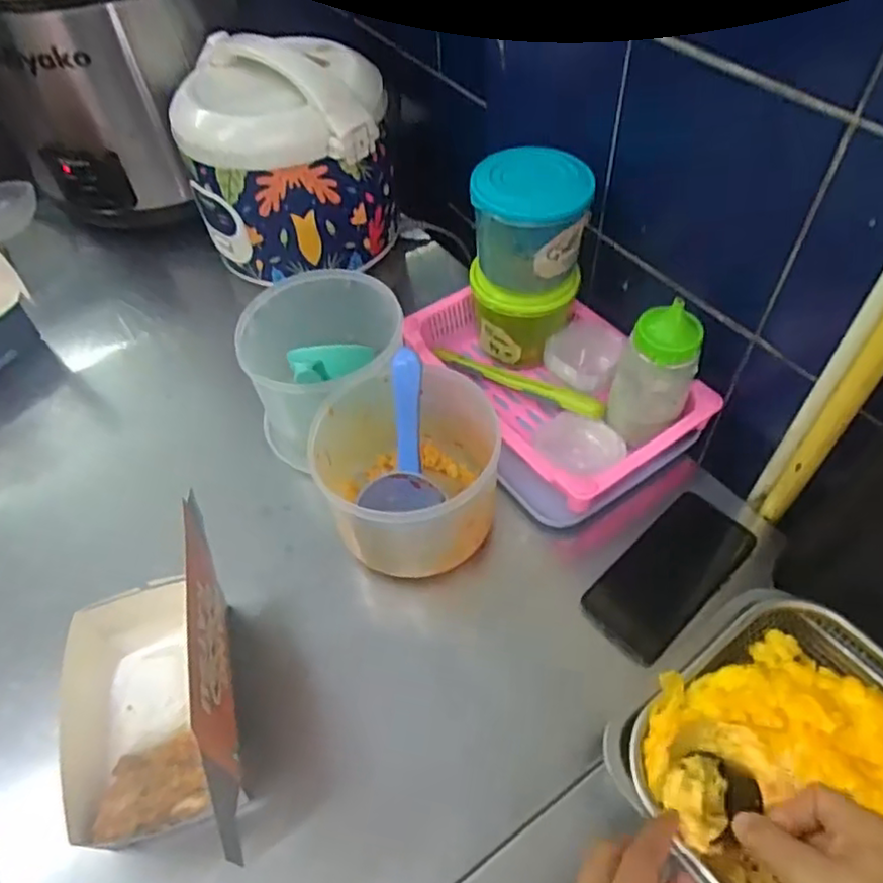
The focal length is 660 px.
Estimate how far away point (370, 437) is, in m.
0.561
